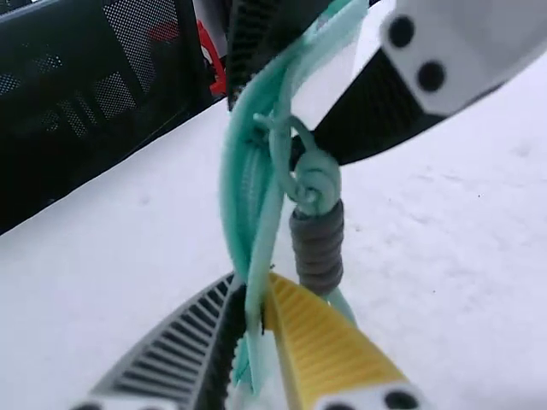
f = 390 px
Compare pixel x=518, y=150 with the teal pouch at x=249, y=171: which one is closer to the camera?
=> The teal pouch at x=249, y=171, it seems.
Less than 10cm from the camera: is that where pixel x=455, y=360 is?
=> No
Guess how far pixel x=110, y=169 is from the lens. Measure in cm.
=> It's roughly 54.6cm from the lens.
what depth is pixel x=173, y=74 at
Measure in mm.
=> Around 657mm.
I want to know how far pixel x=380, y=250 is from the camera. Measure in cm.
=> Roughly 32.6cm.
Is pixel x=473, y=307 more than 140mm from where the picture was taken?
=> Yes
